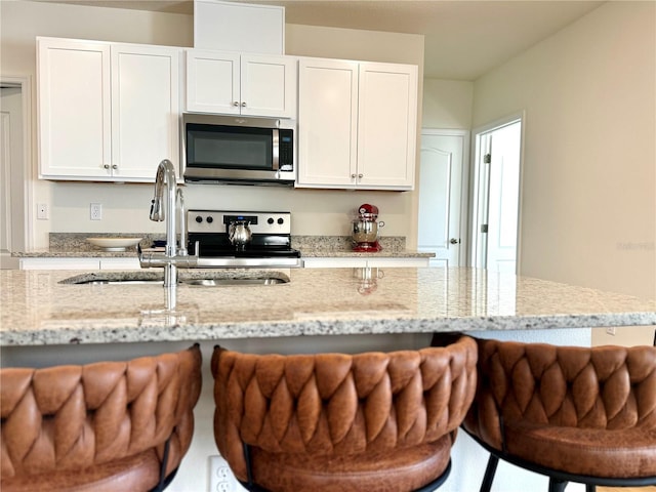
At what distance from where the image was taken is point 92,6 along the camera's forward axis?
123 inches

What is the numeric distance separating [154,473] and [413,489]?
0.48 meters

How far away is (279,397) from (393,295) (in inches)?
20.7

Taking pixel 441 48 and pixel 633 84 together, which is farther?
pixel 441 48

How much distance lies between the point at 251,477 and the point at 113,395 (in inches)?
12.2

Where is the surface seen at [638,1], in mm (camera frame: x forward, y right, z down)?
(2750, 1935, -1525)

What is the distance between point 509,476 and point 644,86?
2562 mm

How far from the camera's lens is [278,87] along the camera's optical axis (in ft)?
10.00

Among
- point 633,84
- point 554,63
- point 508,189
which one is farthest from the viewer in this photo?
point 508,189

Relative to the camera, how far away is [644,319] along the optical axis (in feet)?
3.21

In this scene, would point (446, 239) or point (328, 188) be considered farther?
point (446, 239)

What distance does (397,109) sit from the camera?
324 cm

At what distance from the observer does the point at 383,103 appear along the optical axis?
3213 millimetres

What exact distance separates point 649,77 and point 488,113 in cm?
189

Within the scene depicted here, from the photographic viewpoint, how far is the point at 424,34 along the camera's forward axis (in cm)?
356

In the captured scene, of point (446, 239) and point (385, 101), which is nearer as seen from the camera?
point (385, 101)

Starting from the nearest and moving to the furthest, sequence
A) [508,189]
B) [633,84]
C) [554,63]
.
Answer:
[633,84] → [554,63] → [508,189]

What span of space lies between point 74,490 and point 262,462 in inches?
12.3

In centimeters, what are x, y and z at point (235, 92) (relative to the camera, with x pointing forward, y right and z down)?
(299, -63, -104)

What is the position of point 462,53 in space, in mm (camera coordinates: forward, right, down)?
(3969, 1214, -1730)

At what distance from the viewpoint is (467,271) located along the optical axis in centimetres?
184

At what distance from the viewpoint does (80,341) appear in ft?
2.53

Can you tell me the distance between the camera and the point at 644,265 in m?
2.69
